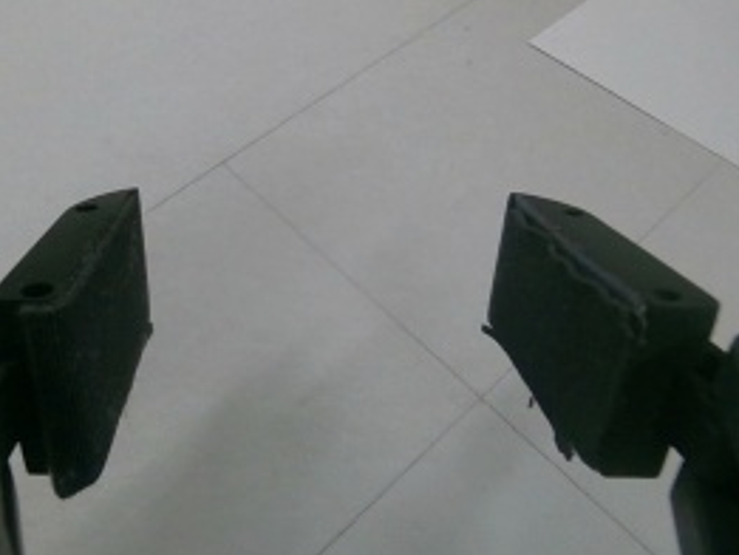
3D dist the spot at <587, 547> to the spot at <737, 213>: 3.9 in
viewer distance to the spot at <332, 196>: 6.5 in
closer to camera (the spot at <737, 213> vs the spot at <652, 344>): the spot at <652, 344>
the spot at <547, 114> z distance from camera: 7.4 in
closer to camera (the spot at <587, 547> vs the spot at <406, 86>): the spot at <587, 547>
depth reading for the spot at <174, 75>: 7.3 in
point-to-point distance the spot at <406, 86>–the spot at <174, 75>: 2.8 in
